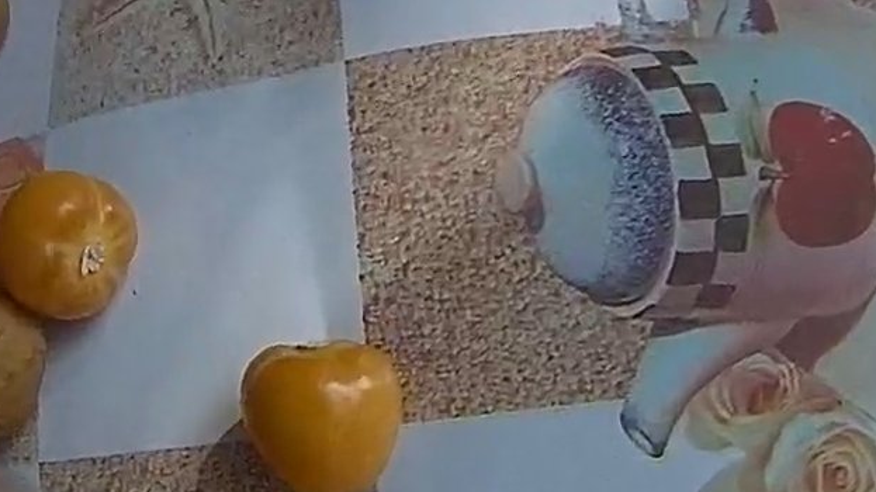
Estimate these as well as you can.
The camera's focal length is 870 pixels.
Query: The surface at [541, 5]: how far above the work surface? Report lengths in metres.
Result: 0.000
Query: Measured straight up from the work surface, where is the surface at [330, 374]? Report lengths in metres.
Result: 0.020
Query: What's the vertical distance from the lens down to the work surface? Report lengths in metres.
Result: 0.134
